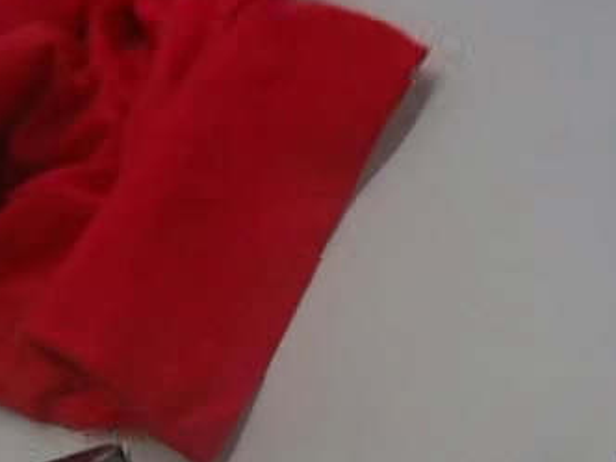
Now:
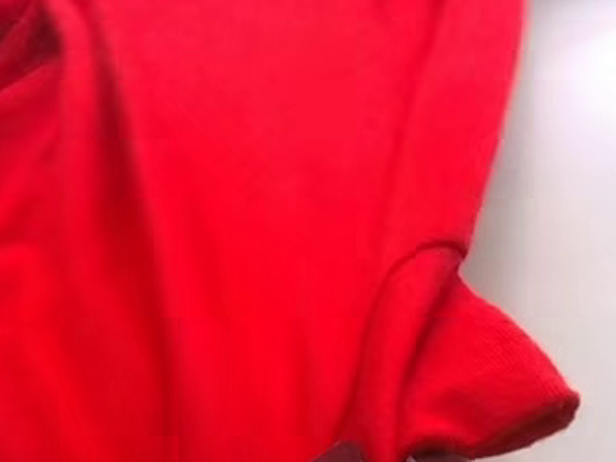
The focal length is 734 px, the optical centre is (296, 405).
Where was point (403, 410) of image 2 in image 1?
moved
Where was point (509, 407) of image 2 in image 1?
moved
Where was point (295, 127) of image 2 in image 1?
out of view
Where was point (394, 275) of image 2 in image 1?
moved
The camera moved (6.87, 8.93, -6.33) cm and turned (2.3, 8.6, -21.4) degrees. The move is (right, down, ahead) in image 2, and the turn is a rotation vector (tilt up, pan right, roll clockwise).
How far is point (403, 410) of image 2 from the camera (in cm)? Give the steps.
In image 1: it moved, so can't triangulate
Depth: about 9.1 cm
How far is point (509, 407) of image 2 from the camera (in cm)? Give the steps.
In image 1: it moved, so can't triangulate
Depth: about 9.2 cm
